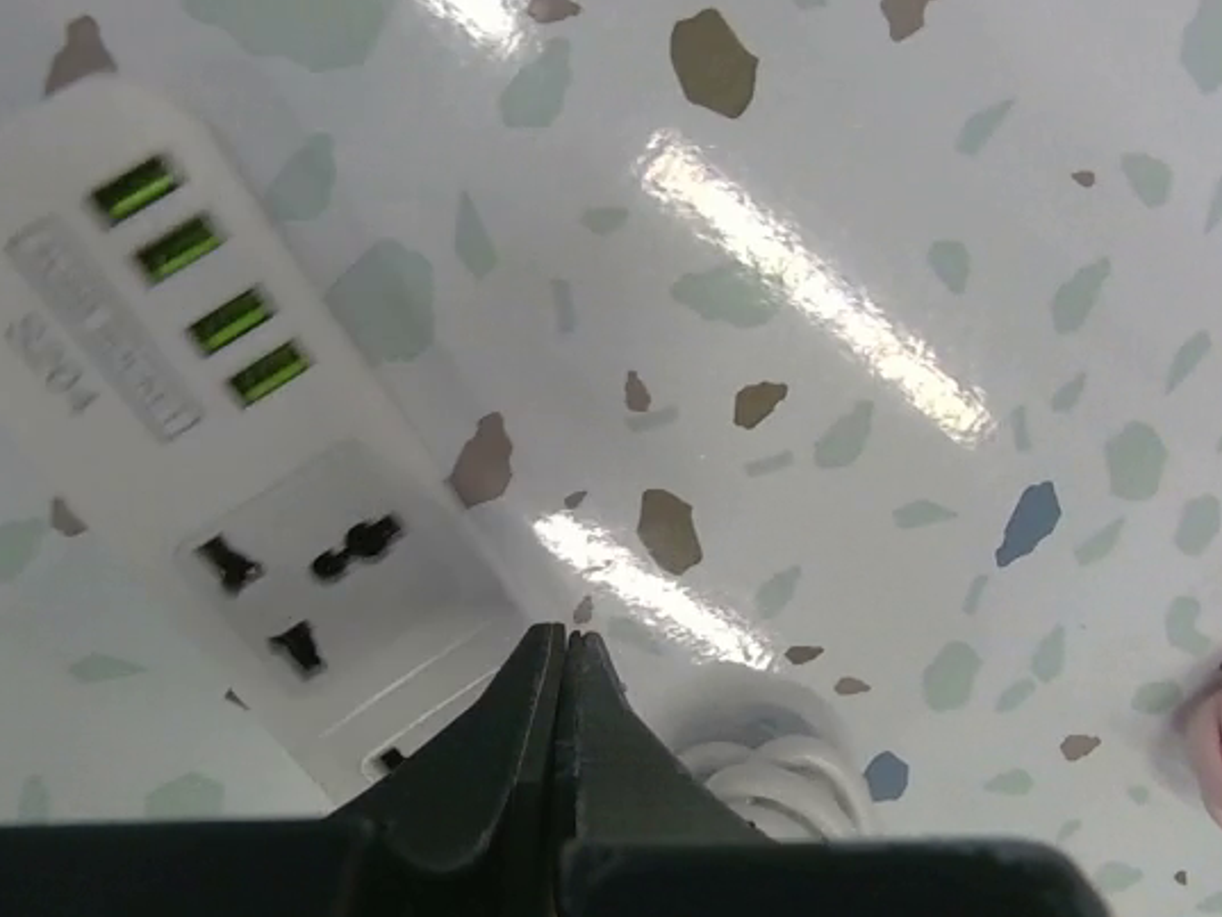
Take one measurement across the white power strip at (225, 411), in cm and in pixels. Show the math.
Physical size ≈ 6.3 cm
Edge pixels: (90, 526), (333, 320)
Size in the image = √((333 - 90)² + (526 - 320)²) = 319 px
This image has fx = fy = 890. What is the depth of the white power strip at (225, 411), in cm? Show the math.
Distance from the camera = focal length · physical size / size in the image = 890 · 6.3 / 319 = 17.6 cm
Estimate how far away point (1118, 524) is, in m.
0.207
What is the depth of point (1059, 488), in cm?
20.1
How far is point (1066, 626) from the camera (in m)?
0.216
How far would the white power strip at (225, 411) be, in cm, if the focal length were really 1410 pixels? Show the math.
Distance from the camera = focal length · physical size / size in the image = 1410 · 6.3 / 319 = 27.8 cm
